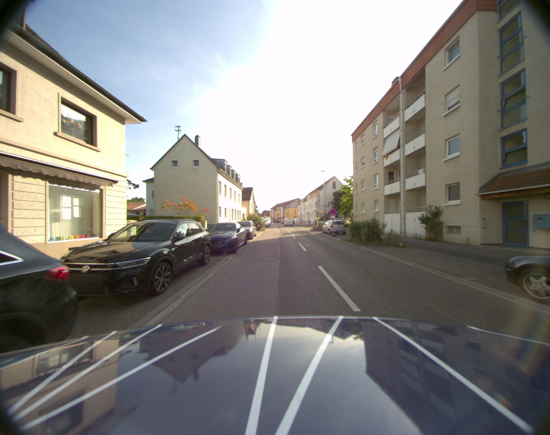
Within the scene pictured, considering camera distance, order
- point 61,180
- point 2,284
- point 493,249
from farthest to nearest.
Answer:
point 493,249
point 61,180
point 2,284

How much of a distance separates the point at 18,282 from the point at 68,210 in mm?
8670

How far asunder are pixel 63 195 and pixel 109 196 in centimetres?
152

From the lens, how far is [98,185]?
8273 millimetres

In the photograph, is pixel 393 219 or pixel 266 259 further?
pixel 393 219

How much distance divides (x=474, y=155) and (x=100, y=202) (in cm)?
1842

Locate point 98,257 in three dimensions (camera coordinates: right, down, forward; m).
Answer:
(-3.41, 0.73, 3.71)

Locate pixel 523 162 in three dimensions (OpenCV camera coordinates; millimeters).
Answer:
(12700, -2912, 9917)

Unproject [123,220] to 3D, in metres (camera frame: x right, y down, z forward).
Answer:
(-7.76, 0.06, 9.83)

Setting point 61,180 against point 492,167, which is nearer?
point 61,180

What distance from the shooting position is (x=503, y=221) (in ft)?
31.9

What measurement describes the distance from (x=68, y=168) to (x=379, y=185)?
22209mm

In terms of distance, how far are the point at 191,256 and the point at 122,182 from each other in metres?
7.51

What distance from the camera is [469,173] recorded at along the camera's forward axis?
33.9 ft

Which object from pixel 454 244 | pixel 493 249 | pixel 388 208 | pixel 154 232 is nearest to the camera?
pixel 154 232

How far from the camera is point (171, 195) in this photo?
2414cm

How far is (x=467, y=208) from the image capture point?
1042cm

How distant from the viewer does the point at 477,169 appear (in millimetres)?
9939

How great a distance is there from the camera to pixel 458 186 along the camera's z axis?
10991 millimetres

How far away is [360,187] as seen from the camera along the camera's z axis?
2444 cm

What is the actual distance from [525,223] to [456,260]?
4540 millimetres

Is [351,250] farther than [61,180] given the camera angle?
Yes

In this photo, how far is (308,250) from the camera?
10.3 metres
